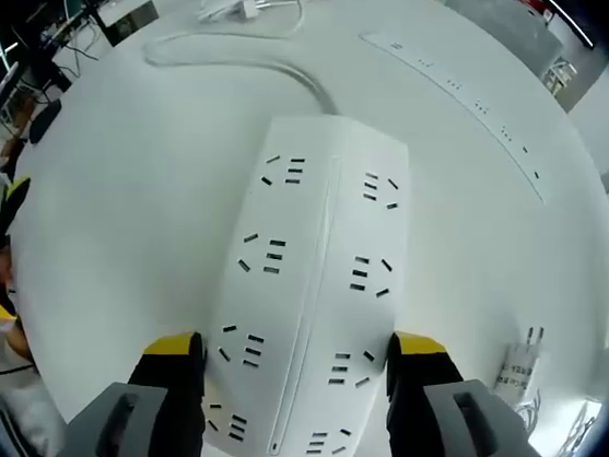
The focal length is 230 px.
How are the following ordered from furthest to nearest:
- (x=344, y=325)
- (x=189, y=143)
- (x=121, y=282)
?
1. (x=189, y=143)
2. (x=121, y=282)
3. (x=344, y=325)

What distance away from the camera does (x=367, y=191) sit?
4.62 inches

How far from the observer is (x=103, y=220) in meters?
0.133

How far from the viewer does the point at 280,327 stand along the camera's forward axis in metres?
0.097

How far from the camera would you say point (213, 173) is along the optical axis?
0.469 feet

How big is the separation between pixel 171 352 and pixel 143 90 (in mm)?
259

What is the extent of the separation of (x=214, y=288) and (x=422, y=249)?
0.128 metres

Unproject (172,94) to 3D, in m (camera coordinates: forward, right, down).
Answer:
(0.169, -0.125, -0.131)

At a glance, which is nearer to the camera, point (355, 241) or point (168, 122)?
point (355, 241)

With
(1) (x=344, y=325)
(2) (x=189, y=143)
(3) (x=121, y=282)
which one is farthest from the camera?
(2) (x=189, y=143)

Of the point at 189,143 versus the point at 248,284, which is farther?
the point at 189,143

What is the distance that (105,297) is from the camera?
0.117m

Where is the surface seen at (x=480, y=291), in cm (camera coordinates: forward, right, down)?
(12.4, 12.5, 4.3)

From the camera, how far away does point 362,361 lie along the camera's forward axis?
95 millimetres

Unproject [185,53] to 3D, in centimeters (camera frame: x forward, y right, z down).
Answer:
(19.2, -14.1, -21.6)

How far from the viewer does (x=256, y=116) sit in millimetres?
157

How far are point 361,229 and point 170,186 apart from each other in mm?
129

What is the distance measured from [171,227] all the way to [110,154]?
0.118m

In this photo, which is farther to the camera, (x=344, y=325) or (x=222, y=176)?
(x=222, y=176)

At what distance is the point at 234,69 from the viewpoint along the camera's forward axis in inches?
6.92

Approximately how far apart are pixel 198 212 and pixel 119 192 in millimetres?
82

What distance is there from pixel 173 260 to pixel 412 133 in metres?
0.193

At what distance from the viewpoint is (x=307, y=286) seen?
10.3cm
